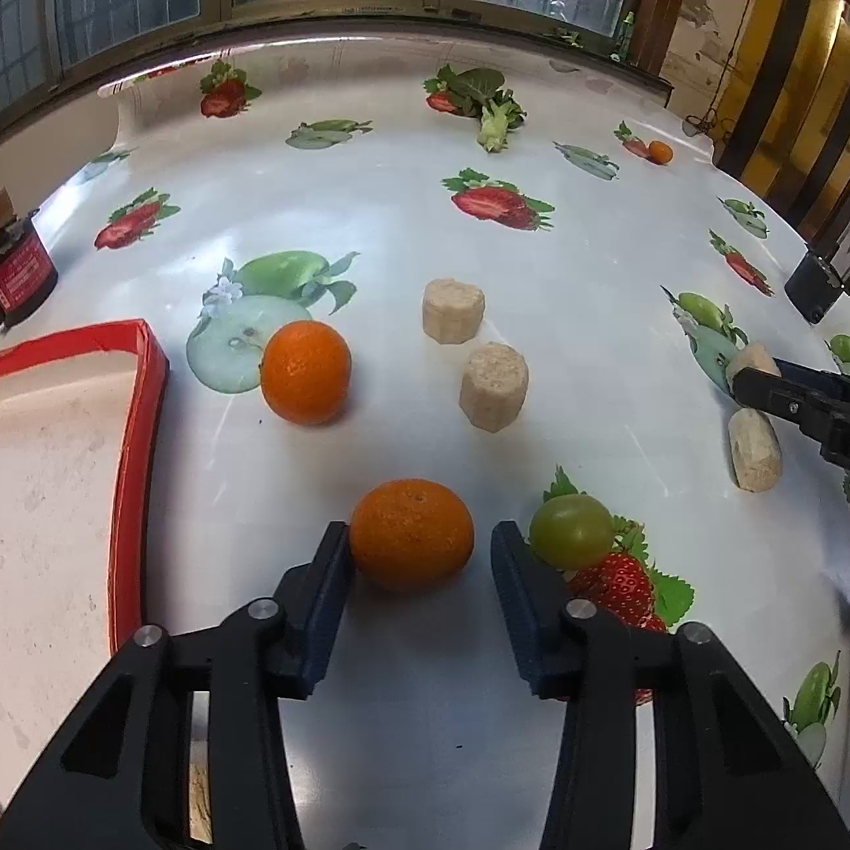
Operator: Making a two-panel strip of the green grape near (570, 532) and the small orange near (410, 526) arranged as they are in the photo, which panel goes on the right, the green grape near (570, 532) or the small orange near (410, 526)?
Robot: the green grape
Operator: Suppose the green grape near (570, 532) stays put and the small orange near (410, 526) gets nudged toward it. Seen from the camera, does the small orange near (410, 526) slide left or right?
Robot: right
